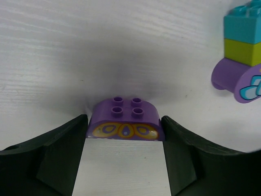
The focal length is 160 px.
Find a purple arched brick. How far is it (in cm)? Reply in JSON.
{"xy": [125, 116], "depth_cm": 12.2}
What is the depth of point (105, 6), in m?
0.111
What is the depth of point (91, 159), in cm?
17.8
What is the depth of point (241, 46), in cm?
13.1
